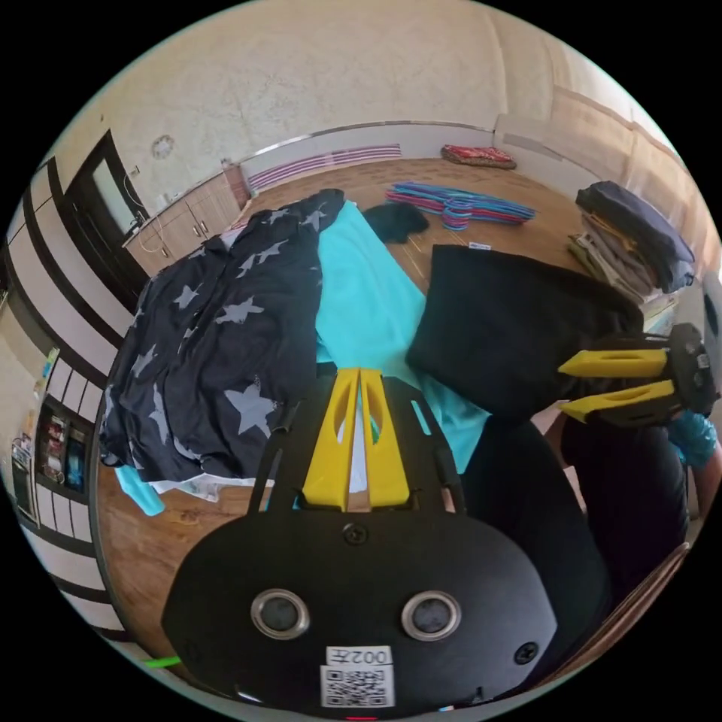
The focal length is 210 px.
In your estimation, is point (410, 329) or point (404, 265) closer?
point (410, 329)

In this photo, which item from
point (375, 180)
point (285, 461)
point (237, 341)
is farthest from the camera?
point (375, 180)

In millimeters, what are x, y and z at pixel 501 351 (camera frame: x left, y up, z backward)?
(-186, 22, -256)

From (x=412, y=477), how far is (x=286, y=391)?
18.4 cm

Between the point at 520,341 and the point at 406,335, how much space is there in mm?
172

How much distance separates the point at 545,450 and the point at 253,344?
0.389 metres

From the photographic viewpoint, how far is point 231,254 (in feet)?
1.408

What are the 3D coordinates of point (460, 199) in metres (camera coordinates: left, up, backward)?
(-0.256, 0.450, -0.430)

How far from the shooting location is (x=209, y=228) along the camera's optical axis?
1218mm

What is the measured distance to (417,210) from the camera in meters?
0.461

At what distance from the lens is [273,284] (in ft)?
1.034

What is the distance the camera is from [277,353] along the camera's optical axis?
23.6 centimetres

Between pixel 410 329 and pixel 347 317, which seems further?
pixel 410 329

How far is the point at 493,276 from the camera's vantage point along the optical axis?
35.1 cm

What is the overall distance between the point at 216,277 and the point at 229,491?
37.31 inches

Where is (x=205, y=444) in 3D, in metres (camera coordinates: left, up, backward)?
(0.214, -0.103, -0.225)

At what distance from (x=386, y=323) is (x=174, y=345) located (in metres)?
0.344

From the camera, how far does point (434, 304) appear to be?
0.328 meters

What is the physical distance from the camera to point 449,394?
0.770 feet

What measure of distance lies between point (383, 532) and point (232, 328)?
30.0 centimetres

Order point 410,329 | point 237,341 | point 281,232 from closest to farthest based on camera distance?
1. point 237,341
2. point 410,329
3. point 281,232

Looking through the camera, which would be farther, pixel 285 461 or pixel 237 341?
pixel 237 341

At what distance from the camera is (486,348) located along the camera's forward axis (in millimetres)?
262
